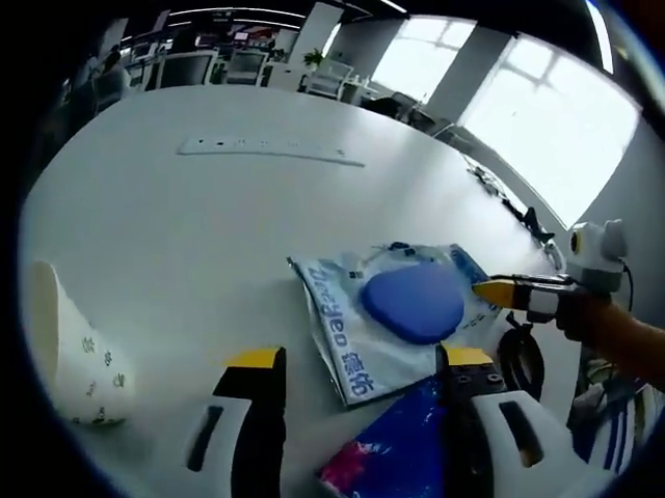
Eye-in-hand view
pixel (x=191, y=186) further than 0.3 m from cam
No
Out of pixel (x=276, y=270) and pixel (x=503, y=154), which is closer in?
Pixel (x=276, y=270)
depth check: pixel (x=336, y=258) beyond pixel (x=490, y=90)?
No
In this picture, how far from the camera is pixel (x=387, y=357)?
0.136 m
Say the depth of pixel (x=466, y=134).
2.001 m
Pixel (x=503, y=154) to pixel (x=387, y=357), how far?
2.528 m
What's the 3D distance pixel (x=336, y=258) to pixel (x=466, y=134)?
2.633 m
